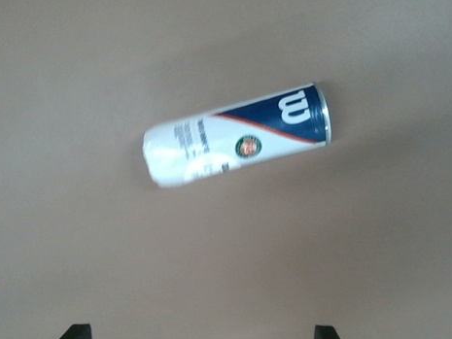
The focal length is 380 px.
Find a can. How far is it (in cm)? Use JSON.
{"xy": [191, 148], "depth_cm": 41.9}
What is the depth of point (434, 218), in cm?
51.2
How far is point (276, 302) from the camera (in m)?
0.548
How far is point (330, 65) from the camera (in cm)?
46.2
